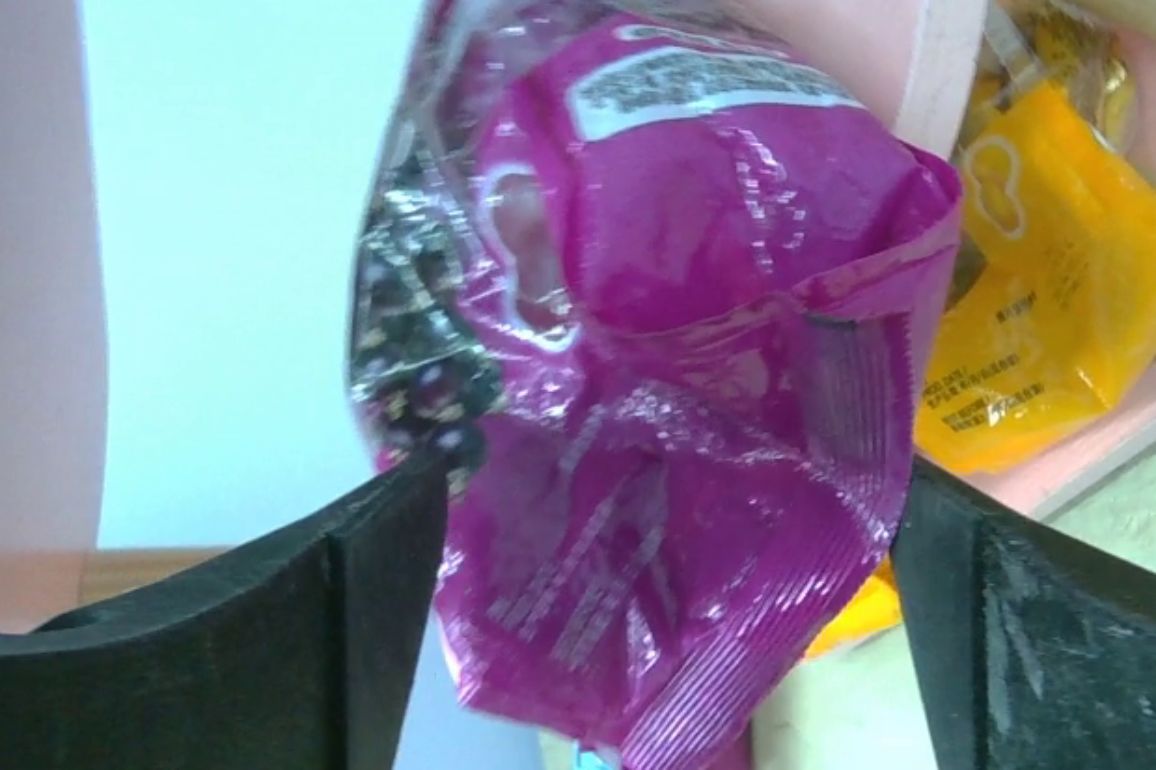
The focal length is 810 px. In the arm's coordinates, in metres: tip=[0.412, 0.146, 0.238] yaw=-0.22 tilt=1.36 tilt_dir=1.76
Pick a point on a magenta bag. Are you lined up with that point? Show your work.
Magenta bag: pixel (660, 235)
Spot straight below the gripper: (664, 470)
Gap right in the image ≈ 0.034 m
Gap up in the image ≈ 0.030 m
Image right, in the arm's axes = (cos(yaw), sin(yaw)) = (cos(-0.22), sin(-0.22)) = (0.976, -0.218)
Image up, in the arm's axes = (-sin(yaw), cos(yaw)) = (0.218, 0.976)
Move = gap right × image right + gap up × image up = 0.034 × (0.976, -0.218) + 0.030 × (0.218, 0.976) = (0.040, 0.022) m
New position = tip + move = (0.412, 0.146) + (0.040, 0.022) = (0.452, 0.168) m
Distance to move = √(0.040² + 0.022²) = 0.046 m
Lined up (within 0.02 m)? 0.046 ≥ 0.02, so no
